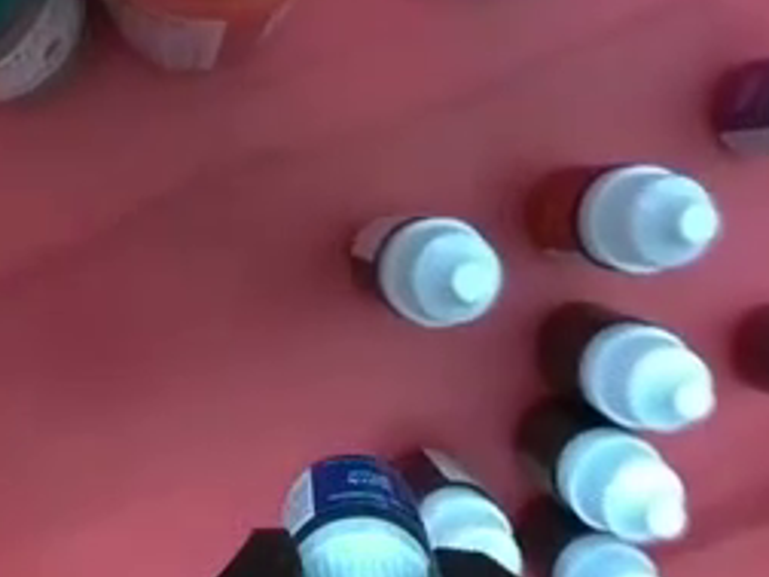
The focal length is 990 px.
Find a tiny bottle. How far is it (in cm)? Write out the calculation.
Pixel: (627, 218)
Edges: (624, 169), (624, 270)
Size in pixels = 270 - 169 = 101 px
Physical size: about 1.7 cm
Depth = focal length * physical size / size in pixels = 990 * 1.7 / 101 = 16.7 cm
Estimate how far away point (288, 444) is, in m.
0.202
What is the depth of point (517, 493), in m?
0.209
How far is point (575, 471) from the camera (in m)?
0.176
